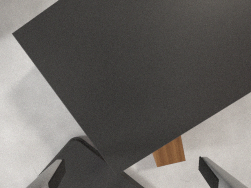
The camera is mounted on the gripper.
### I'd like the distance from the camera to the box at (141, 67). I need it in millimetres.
114 mm

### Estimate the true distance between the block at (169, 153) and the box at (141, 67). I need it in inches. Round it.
4 in

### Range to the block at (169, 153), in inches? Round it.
7 in

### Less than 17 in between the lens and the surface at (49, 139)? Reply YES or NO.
YES

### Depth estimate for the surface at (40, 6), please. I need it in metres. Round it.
0.18 m

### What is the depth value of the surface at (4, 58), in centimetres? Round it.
18 cm

